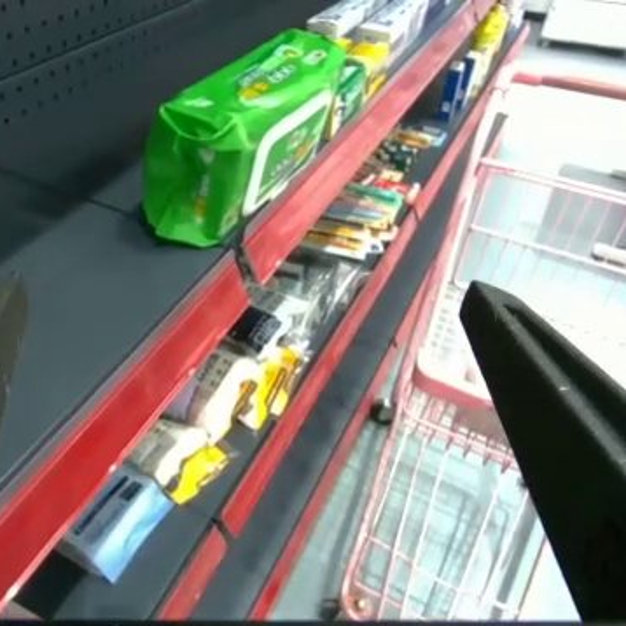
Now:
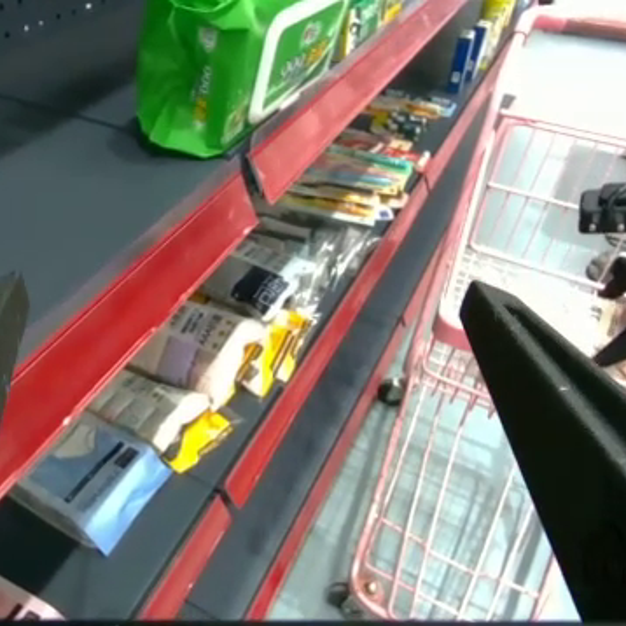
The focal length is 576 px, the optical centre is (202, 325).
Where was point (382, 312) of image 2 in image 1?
[374, 334]
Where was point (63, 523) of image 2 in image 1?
[73, 553]
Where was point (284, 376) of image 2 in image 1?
[277, 410]
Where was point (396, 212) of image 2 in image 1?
[385, 245]
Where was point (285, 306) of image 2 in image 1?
[279, 344]
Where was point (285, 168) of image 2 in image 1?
[276, 250]
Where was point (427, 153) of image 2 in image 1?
[417, 184]
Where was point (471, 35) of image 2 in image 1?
[460, 67]
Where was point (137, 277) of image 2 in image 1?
[146, 369]
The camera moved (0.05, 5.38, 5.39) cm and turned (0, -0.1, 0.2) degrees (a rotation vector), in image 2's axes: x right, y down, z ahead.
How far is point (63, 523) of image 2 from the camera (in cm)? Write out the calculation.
Same point in image 1: (73, 553)
Lens distortion: small
Without the rotation = (73, 553) rotated by (0, 0.1, -0.2) degrees = (75, 553)
Parallax in y = 553 − 523 = 30 px
Pixels from centre = 553 − 325 = 228 px
Depth = (focal length × move down − pixels from centre × move ahead) ÷ parallax = (576 × 5.38 − 228 × 5.39) ÷ 30 = (3098.88 − 1228.92) ÷ 30 = 1869.96 ÷ 30 = 62.3 cm
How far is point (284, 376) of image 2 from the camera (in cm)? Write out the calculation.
Same point in image 1: (277, 410)
Lens distortion: small
Without the rotation = (277, 410) rotated by (0, 0.1, -0.2) degrees = (278, 410)
Parallax in y = 410 − 376 = 34 px
Pixels from centre = 410 − 325 = 85 px
Depth = (focal length × move down − pixels from centre × move ahead) ÷ parallax = (576 × 5.38 − 85 × 5.39) ÷ 34 = (3098.88 − 458.15) ÷ 34 = 2640.73 ÷ 34 = 77.7 cm
